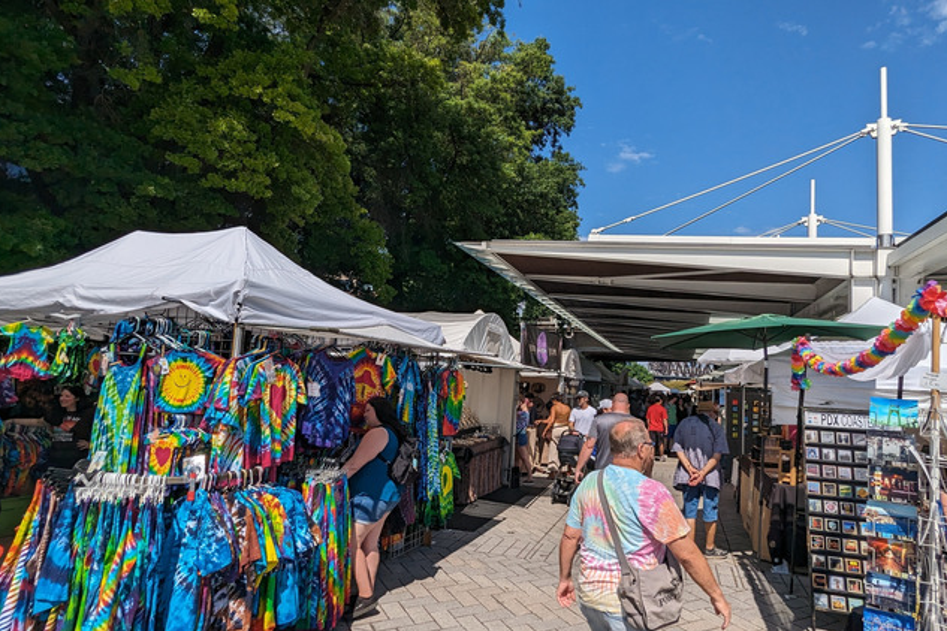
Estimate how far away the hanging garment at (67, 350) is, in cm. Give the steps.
Edges: (75, 325), (64, 382)
Actual span ≈ 38.8 cm
Span in the image = √((75 - 64)² + (382 - 325)²) = 58 px
Focal length ≈ 610 px
Distance = focal length · actual span / span in the image = 610 · 38.8 / 58 = 408.1 cm
